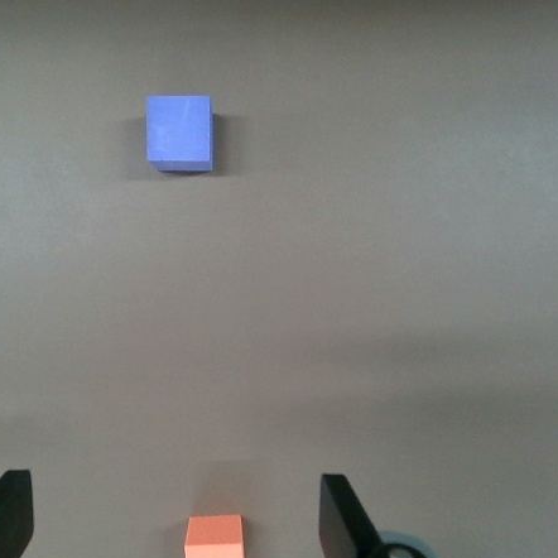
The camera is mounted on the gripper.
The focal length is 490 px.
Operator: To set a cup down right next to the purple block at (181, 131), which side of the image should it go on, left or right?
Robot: Left
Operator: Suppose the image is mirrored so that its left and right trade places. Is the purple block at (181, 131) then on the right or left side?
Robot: Right
